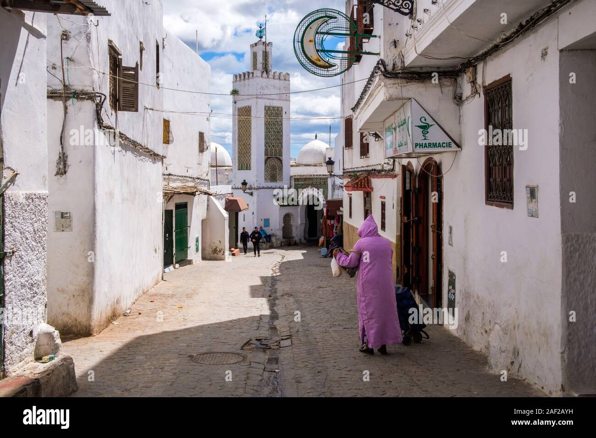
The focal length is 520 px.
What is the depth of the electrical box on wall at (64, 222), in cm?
738.3
